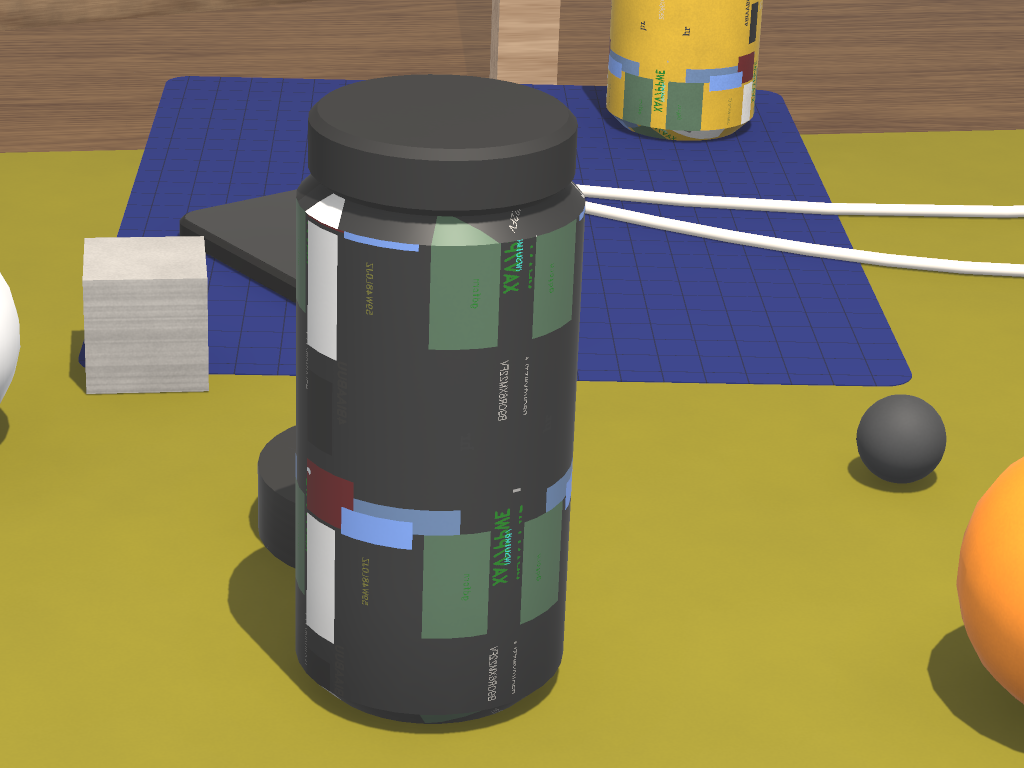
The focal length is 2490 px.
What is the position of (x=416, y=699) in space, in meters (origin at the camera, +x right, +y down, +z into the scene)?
(-0.022, 0.072, 0.569)

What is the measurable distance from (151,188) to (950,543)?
1.212 ft

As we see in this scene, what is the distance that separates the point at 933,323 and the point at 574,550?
212 millimetres

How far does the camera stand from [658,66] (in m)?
0.98

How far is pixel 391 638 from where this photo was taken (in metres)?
0.56

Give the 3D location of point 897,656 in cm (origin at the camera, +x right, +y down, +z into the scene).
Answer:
(9.6, 6.8, 61.6)

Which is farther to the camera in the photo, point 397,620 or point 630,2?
point 630,2

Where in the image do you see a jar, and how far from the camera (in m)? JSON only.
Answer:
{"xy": [435, 393], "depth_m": 0.539}

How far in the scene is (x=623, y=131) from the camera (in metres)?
1.00

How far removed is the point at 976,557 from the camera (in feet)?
1.89

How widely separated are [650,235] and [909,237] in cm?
9.5

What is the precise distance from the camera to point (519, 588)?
566 millimetres

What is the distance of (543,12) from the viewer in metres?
3.56

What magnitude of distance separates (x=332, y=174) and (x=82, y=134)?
3455 mm

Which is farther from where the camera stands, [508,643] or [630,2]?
[630,2]

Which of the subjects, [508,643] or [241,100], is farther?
[241,100]

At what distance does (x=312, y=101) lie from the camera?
1.03m

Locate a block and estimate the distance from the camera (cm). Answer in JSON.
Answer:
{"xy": [145, 314], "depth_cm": 73.7}

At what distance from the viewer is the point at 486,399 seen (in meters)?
0.54
